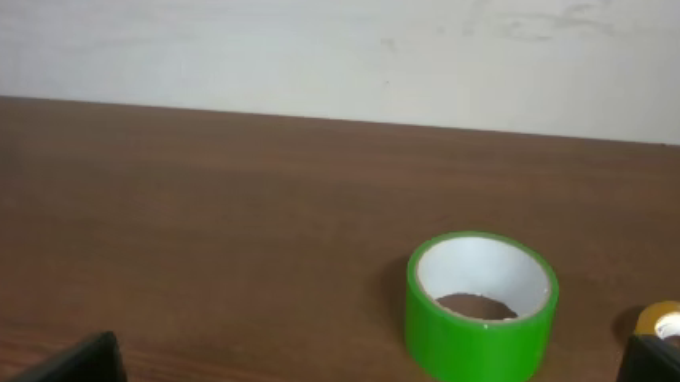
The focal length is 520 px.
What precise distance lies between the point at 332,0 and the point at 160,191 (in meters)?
0.281

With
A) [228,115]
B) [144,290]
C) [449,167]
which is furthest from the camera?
[228,115]

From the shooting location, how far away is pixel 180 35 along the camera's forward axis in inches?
25.17

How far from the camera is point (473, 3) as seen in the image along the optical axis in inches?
21.55

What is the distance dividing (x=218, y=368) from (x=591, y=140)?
0.482 metres

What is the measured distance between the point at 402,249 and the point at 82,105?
509mm

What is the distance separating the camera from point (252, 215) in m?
0.462

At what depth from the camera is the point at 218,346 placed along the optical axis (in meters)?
0.334

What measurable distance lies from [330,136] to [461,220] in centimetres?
21.4

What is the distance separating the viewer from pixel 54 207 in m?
0.482

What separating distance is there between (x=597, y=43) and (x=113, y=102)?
60.7 centimetres

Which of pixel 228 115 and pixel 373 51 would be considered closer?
pixel 373 51

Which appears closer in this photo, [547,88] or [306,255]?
[306,255]

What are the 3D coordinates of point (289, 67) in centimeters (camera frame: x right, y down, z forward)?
(-6.1, -15.1, 63.1)

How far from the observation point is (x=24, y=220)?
46.5cm

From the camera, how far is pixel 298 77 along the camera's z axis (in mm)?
634

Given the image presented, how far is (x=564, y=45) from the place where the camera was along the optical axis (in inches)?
21.55

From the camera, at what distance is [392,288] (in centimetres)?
37.5

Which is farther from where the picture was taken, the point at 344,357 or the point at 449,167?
the point at 449,167

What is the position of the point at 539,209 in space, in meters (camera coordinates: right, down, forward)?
(0.182, 0.017, 0.460)

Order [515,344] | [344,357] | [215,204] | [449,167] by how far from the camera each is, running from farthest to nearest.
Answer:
[449,167] → [215,204] → [344,357] → [515,344]

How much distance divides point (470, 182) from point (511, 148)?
0.318 ft

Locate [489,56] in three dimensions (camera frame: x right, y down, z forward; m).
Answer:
(0.171, -0.153, 0.572)
